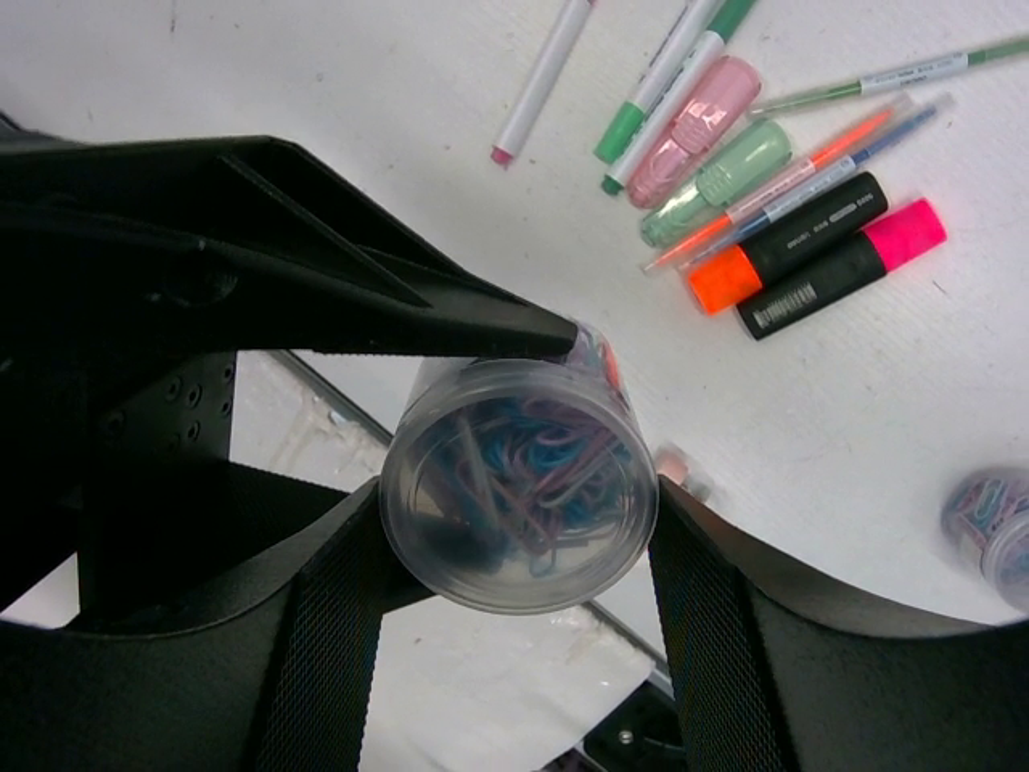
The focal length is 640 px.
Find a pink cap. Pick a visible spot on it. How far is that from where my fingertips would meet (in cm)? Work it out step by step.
Where the fingertips would meet: pixel (521, 472), depth ≈ 14.9 cm
Pink cap: pixel (906, 234), depth ≈ 31.7 cm
Forward = object depth - fingertip depth = 31.7 - 14.9 = 16.8 cm
Right of the fingertips ≈ 19.3 cm
Down from the fingertips ≈ -10.0 cm
Straight-line distance = √(forward² + right² + down²) = √(16.8² + 19.3² + (-10.0)²) = 27.5 cm
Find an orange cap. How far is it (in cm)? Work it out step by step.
Location: (727, 280)
Edge pixels: (697, 296), (750, 266)
Apparent size = √((750 - 697)² + (296 - 266)²) = 61 px
Actual size ≈ 3.1 cm
Distance = focal length · actual size / apparent size = 640 · 3.1 / 61 = 32.5 cm
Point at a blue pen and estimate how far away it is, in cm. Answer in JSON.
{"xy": [902, 129], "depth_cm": 31.5}
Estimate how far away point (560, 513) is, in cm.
13.2
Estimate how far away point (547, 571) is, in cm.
13.5
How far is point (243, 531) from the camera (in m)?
0.154
